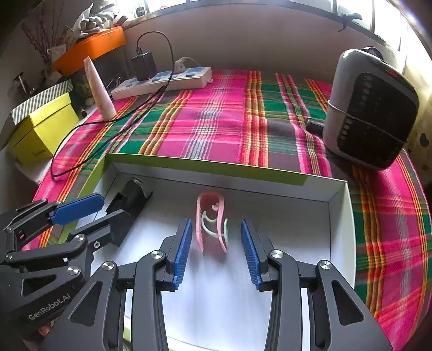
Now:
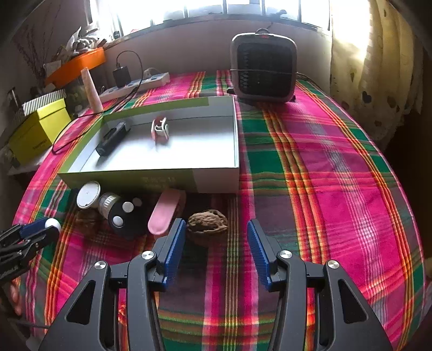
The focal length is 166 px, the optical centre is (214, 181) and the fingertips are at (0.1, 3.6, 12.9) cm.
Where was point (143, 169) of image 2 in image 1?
out of view
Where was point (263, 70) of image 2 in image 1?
[377, 126]
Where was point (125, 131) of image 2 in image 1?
[145, 198]
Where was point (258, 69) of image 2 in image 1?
[373, 122]
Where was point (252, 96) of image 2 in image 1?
[350, 157]
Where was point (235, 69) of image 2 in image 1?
[342, 111]
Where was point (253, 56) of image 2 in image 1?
[372, 98]
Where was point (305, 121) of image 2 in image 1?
[395, 211]
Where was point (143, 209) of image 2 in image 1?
out of view
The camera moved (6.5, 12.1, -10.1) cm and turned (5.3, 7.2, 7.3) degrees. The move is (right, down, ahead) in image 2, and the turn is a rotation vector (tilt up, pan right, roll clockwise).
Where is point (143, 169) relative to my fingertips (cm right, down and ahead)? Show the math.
Same point in image 1: out of view, so can't triangulate
Depth ~ 13.6 cm
Right of the camera ~ -6.2 cm
Down from the camera ~ -1.0 cm
Offset = (right, down, depth) - fingertips = (-6.2, -1.0, 13.6) - (0.1, 3.6, 12.9) = (-6.3, -4.6, 0.7) cm
Would closing now pinch that exact spot? no
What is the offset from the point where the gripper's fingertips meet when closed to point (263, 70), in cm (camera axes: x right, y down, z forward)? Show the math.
Same point in image 1: (377, 126)
Lens distortion: too large to triangulate
Depth ~ 22.4 cm
Right of the camera ~ 8.2 cm
Down from the camera ~ -18.6 cm
Offset = (right, down, depth) - fingertips = (8.2, -18.6, 22.4) - (0.1, 3.6, 12.9) = (8.1, -22.2, 9.5) cm
Would closing now pinch that exact spot? no
